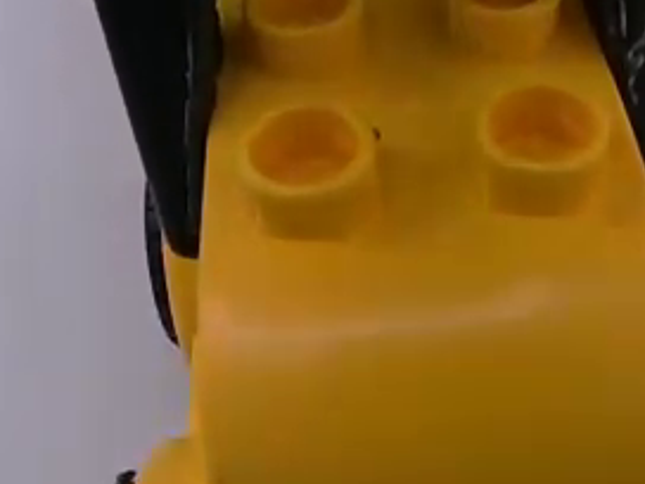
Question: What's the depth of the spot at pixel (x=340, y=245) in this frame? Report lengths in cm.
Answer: 6.6 cm

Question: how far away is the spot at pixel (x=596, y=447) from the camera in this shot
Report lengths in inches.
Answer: 2.4 in

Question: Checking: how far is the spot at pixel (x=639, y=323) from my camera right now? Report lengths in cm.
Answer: 6.2 cm

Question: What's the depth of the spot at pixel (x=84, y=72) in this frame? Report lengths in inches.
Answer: 6.7 in

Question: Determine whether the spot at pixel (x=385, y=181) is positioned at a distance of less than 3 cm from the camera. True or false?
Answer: false

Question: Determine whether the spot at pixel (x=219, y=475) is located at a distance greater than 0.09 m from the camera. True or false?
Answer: false

